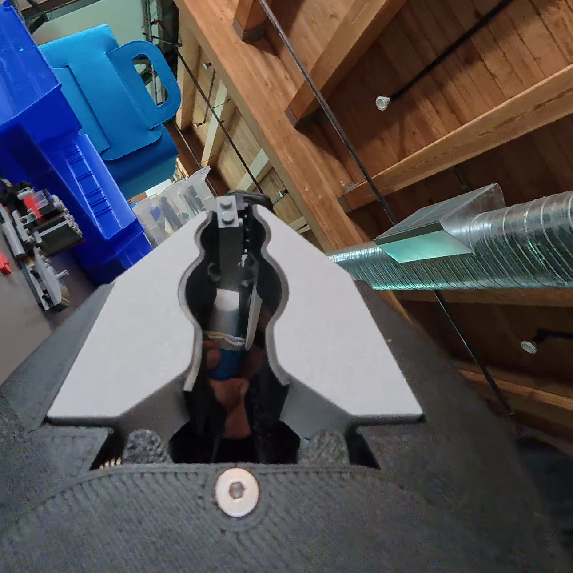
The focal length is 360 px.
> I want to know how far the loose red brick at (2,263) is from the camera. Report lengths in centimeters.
22.0
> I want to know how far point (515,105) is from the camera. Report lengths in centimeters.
219.9
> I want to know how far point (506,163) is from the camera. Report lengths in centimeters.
277.4
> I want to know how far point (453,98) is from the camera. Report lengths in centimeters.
276.5
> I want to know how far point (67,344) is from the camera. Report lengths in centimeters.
7.3
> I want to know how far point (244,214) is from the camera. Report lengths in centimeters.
14.1
